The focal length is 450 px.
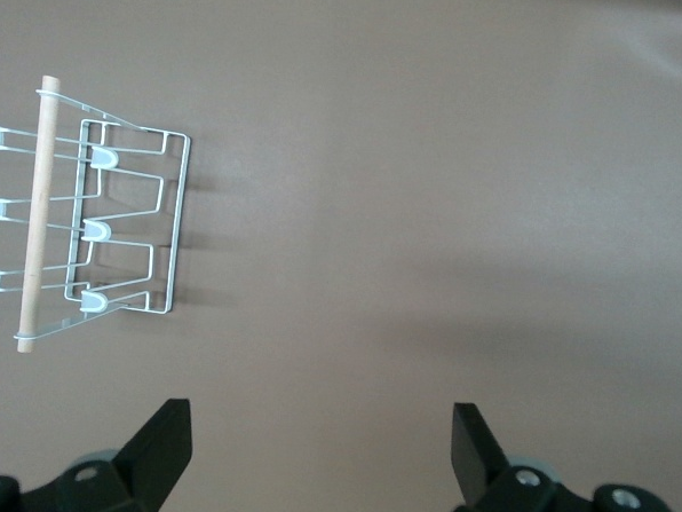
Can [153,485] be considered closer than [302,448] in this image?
Yes

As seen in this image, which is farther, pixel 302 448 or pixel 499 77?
pixel 302 448

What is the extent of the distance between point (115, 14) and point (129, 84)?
8.4 centimetres

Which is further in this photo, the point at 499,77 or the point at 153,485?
the point at 499,77

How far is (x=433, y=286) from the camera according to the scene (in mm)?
569

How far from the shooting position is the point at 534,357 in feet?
1.885

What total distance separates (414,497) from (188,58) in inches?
25.21

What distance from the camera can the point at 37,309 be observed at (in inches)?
16.15

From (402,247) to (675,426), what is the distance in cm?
44.2

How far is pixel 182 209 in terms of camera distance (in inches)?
22.26

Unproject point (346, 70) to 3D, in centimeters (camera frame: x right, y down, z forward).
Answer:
(0.6, -22.9, 54.9)

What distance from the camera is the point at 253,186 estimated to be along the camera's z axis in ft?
1.844

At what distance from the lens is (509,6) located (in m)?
0.540

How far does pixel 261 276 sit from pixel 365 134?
0.730 feet

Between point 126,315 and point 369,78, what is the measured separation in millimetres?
432

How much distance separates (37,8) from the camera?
1.795 ft

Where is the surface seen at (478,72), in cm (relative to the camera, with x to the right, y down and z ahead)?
(17.1, -22.7, 54.7)

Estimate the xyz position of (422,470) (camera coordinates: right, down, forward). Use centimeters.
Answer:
(11.0, 28.8, 58.9)

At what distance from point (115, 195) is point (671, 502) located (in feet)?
2.767

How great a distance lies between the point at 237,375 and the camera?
58.2cm

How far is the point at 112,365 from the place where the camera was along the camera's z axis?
0.583 metres
